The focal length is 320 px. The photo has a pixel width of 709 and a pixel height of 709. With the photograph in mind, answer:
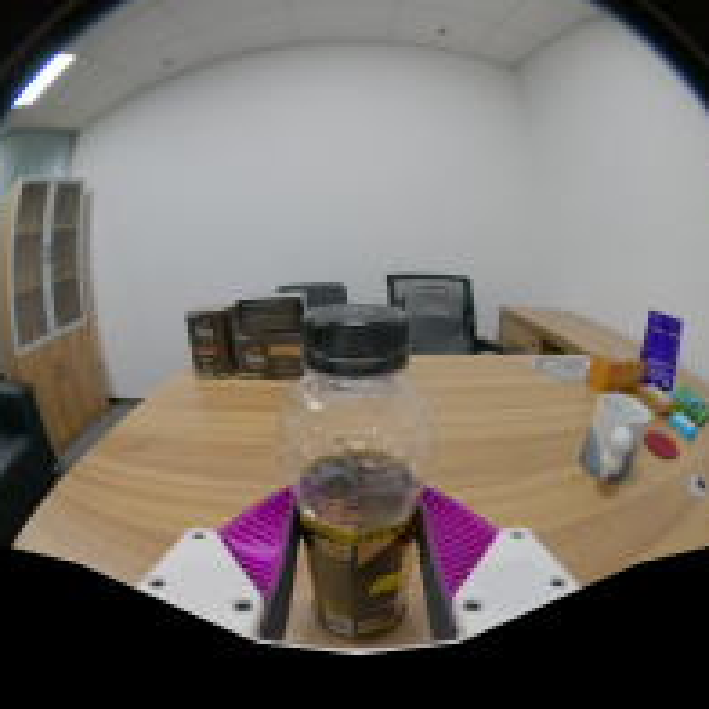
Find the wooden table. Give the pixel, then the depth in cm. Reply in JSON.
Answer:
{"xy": [207, 435], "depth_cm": 43.3}

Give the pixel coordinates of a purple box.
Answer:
(660, 341)

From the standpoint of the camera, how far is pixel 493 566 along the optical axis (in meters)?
0.07

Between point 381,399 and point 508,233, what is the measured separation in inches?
78.68

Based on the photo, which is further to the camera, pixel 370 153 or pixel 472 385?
pixel 370 153

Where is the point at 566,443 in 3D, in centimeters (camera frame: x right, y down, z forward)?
(31.7, 13.0, 38.1)

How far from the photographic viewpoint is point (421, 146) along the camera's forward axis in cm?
153.4

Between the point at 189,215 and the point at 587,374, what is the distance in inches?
82.72

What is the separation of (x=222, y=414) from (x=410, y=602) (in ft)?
1.38

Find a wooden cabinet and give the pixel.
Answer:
[56, 291]

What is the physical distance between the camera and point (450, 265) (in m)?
1.75

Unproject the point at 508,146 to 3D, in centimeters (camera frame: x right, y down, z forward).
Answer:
(97.4, -135.3, 150.8)

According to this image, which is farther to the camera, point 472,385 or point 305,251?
point 305,251

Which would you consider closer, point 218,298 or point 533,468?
point 533,468

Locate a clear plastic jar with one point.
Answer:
(352, 472)

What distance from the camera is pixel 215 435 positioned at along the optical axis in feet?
1.42

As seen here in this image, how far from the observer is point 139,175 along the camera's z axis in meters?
1.51

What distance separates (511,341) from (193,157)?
214.2cm

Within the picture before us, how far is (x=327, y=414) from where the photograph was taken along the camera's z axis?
0.10 meters

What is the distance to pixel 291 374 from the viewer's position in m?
0.63

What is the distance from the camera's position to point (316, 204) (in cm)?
164.3
